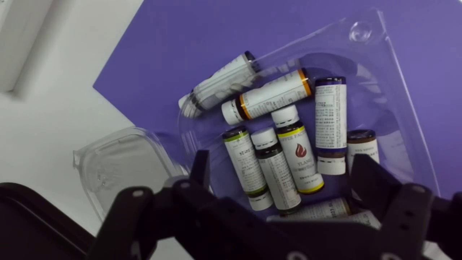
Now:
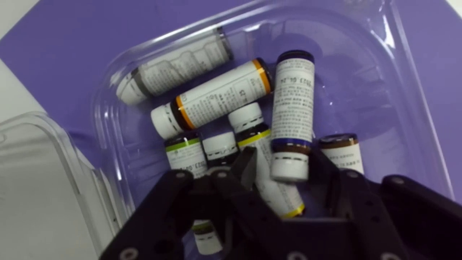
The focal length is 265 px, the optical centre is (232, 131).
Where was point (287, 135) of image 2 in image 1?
moved
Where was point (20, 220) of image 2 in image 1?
hidden
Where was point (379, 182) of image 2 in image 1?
on the gripper
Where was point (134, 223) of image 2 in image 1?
on the gripper
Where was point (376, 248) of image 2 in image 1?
on the gripper
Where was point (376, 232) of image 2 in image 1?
on the gripper
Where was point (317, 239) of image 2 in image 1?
on the gripper
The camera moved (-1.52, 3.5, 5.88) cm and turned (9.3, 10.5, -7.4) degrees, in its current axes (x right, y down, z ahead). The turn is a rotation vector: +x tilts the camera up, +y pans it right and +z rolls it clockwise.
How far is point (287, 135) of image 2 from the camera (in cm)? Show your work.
Same point in image 1: it moved, so can't triangulate
Depth ≈ 15.0 cm
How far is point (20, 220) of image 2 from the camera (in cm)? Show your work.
Same point in image 1: hidden, so can't triangulate
Depth ≈ 20.1 cm
